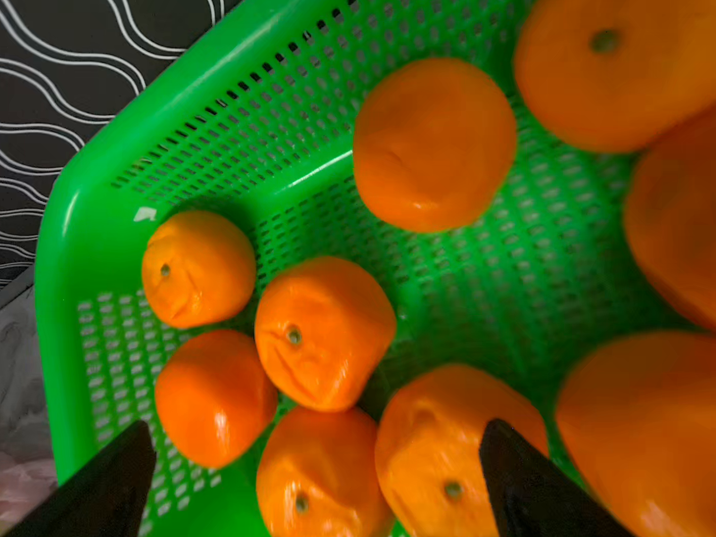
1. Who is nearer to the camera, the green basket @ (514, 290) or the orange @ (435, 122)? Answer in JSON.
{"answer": "orange"}
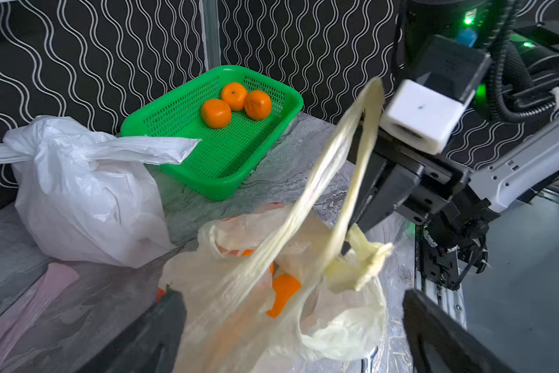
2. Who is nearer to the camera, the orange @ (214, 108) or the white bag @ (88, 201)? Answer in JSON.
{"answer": "white bag"}
